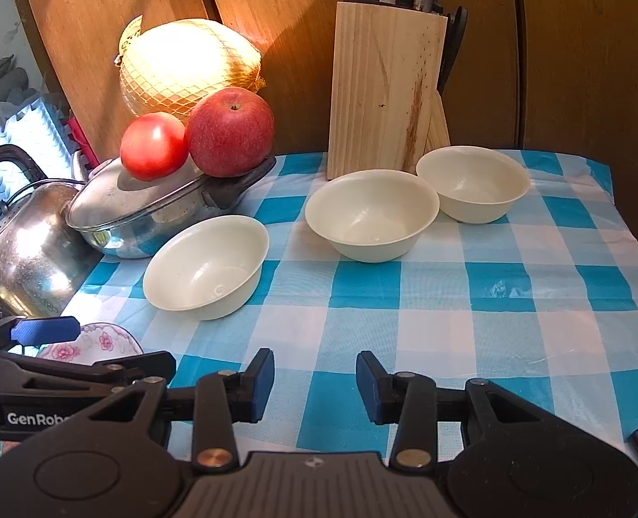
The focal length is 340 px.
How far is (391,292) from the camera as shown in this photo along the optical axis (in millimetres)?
267

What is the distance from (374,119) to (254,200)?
177 mm

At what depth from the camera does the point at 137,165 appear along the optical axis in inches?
10.90

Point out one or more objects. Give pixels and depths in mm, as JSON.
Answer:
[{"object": "red tomato", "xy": [154, 146], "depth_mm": 272}, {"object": "white plate", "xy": [97, 345], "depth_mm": 252}, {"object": "red apple", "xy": [230, 132], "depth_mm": 266}, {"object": "silver pot", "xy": [143, 211], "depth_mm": 294}, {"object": "cloth", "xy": [515, 327], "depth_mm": 219}]

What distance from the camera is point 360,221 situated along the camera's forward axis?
326mm

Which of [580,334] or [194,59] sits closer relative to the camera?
[580,334]

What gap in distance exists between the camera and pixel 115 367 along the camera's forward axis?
0.395ft

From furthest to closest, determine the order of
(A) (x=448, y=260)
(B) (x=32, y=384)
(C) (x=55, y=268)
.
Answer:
(C) (x=55, y=268), (A) (x=448, y=260), (B) (x=32, y=384)

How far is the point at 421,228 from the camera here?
25.1 centimetres

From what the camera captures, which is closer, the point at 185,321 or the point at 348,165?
the point at 185,321

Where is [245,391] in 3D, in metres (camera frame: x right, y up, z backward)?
(-0.022, -0.039, -0.093)

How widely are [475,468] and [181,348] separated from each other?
0.859 ft

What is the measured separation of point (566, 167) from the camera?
35.7 cm

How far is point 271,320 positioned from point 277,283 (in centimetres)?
4.1

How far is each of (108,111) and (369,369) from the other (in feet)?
2.117

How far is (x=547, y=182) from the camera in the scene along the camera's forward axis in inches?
13.48

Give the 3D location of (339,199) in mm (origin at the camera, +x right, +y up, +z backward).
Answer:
(19, 58, -324)

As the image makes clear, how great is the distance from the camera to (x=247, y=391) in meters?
0.092
